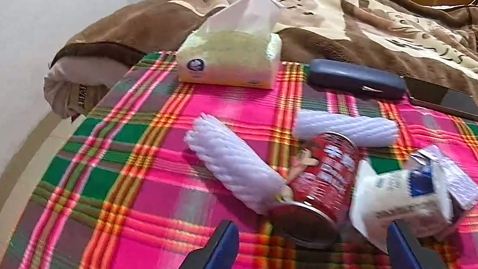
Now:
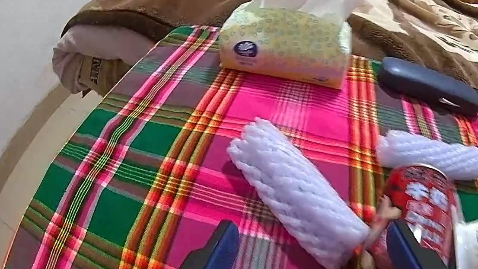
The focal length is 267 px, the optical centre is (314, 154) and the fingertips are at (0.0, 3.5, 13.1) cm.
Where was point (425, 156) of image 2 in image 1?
[328, 126]
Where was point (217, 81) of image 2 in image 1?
[176, 92]
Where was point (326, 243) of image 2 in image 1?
[250, 191]
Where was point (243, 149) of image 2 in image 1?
[194, 136]
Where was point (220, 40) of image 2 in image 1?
[176, 60]
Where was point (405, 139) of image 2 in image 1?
[309, 114]
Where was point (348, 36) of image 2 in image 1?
[276, 46]
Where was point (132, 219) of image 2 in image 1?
[111, 183]
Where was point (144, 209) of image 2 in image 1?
[120, 177]
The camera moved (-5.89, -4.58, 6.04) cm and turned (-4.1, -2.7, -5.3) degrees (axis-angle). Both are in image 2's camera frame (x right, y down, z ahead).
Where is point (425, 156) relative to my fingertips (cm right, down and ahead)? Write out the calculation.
Match in image 1: (328, 126)
Lens distortion: too large to triangulate
Depth by eye ≈ 19.9 cm
Right of the camera ≈ 8.7 cm
Down from the camera ≈ 0.2 cm
From the fingertips = (right, down, depth) − fingertips = (8.7, 0.2, 19.9) − (0.0, 3.5, 13.1) = (8.7, -3.3, 6.8) cm
Would closing now pinch that exact spot? no
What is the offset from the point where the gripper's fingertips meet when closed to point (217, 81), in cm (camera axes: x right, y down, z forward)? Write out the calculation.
Match in image 1: (176, 92)
Lens distortion: too large to triangulate
Depth by eye ≈ 25.0 cm
Right of the camera ≈ -9.8 cm
Down from the camera ≈ -7.4 cm
From the fingertips = (right, down, depth) − fingertips = (-9.8, -7.4, 25.0) − (0.0, 3.5, 13.1) = (-9.8, -10.9, 11.9) cm
Would closing now pinch that exact spot? no
